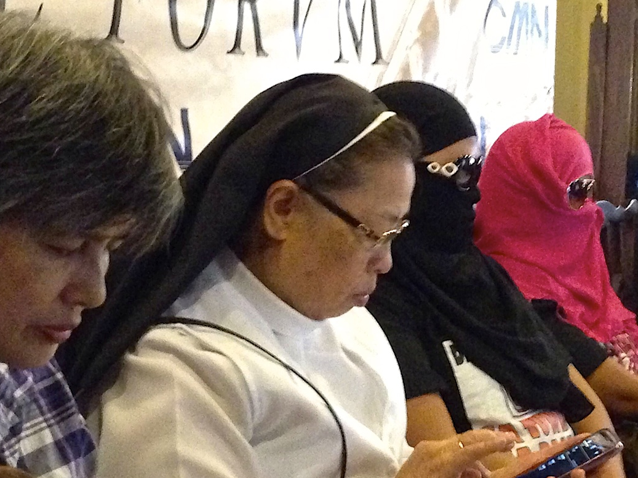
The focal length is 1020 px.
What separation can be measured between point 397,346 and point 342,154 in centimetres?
57

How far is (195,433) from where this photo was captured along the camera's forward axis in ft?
3.95

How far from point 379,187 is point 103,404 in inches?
18.4

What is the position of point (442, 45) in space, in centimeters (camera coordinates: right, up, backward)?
(31, 48, -255)

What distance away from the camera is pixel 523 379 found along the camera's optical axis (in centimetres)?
193

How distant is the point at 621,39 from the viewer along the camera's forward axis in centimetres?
404

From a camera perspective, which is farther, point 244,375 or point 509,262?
point 509,262

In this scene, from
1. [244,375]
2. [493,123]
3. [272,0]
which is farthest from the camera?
[493,123]

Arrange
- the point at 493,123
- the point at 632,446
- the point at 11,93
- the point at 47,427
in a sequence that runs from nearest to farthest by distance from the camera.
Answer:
the point at 11,93
the point at 47,427
the point at 632,446
the point at 493,123

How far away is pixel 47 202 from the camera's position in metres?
0.83

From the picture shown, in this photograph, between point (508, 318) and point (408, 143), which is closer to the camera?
point (408, 143)

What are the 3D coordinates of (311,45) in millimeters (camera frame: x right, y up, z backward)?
(-16, 387, -2047)

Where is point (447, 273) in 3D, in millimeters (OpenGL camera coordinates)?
(255, -68, -2004)

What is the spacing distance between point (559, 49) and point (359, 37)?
7.74ft

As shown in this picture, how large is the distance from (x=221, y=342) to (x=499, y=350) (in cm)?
82

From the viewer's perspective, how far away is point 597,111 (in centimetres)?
406

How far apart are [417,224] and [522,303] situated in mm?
296

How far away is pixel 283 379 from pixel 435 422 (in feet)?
1.84

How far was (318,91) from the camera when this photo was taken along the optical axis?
141 cm

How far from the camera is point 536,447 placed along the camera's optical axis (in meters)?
1.89

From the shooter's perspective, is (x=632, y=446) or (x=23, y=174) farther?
(x=632, y=446)

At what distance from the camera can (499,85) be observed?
2967mm

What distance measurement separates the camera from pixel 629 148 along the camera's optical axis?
4.06m
